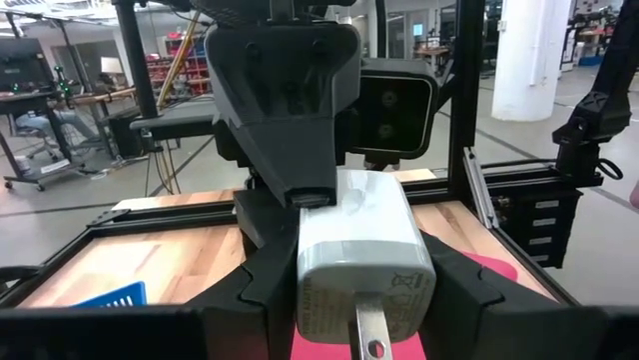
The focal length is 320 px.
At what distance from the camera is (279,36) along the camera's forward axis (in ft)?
0.39

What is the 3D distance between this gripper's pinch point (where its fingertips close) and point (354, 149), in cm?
8.9

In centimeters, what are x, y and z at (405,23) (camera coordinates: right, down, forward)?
(120.9, -230.2, 465.2)

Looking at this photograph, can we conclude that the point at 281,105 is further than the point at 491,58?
No

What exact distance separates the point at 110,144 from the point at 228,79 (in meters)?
4.15

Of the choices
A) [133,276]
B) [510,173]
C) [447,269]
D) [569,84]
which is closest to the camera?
[447,269]

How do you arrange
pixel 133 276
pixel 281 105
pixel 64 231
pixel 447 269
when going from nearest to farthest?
pixel 447 269 → pixel 281 105 → pixel 133 276 → pixel 64 231

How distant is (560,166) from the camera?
0.66m

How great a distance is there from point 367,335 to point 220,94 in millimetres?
93

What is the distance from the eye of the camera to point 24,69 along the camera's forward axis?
314.3 centimetres

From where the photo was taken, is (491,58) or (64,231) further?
(491,58)

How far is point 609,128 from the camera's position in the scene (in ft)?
1.96

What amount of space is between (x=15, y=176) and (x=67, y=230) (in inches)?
60.57

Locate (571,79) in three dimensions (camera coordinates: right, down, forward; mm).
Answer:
(3771, -1561, 4838)

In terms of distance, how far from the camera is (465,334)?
6.8 centimetres

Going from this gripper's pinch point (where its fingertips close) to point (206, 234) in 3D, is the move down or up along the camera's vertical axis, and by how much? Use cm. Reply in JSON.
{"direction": "down", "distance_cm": 7.7}

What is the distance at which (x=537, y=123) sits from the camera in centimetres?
375.8

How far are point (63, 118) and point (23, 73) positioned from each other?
0.50 metres

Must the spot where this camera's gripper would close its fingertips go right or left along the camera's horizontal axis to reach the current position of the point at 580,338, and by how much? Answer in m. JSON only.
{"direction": "right", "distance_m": 0.024}

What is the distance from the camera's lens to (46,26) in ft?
11.52

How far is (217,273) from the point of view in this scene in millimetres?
491

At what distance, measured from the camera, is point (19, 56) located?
3102 millimetres

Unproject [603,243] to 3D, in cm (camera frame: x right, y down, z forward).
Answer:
(156.0, 33.6, 177.5)

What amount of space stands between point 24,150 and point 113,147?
0.94 m

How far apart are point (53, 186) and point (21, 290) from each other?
3.71 m

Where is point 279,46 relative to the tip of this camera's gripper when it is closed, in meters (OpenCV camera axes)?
(-0.026, -0.069, 0.009)
